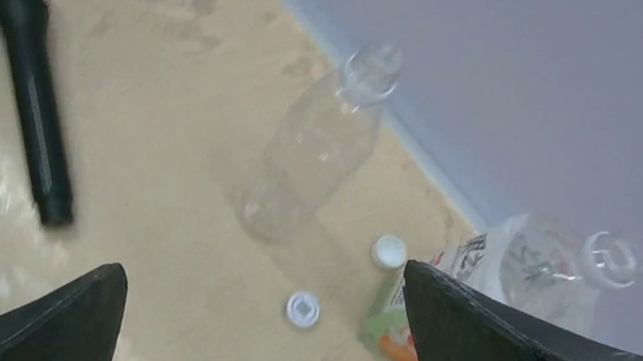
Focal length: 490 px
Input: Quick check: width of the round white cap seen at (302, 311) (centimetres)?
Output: 2.9 cm.
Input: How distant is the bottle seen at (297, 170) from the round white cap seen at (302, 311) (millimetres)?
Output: 119 mm.
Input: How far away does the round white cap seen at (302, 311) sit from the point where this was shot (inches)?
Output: 16.1 in.
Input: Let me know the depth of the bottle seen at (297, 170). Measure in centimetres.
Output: 38.0 cm.
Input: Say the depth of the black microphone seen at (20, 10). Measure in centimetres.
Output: 40.1 cm.
